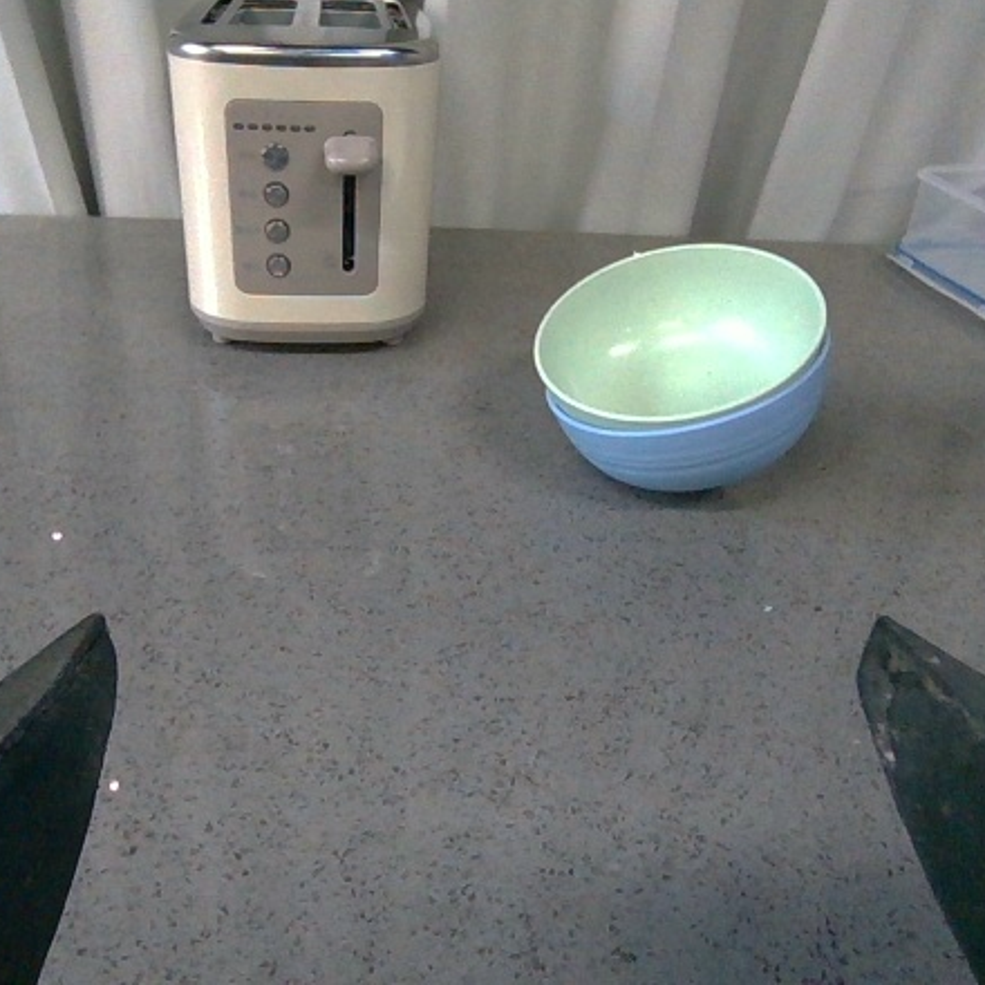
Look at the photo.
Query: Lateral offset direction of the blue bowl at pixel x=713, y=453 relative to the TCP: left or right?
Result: right
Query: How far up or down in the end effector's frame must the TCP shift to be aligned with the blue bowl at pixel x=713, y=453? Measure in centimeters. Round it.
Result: down 13 cm
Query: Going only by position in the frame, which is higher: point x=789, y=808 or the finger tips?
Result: the finger tips
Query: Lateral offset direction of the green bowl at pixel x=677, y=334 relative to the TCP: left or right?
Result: right
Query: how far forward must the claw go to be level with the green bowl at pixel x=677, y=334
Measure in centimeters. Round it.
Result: 38 cm
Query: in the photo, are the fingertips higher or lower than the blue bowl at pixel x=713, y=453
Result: lower
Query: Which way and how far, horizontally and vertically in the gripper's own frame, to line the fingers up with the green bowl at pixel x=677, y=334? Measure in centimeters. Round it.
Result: right 15 cm / down 11 cm
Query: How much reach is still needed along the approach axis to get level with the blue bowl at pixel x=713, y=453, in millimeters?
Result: 271 mm
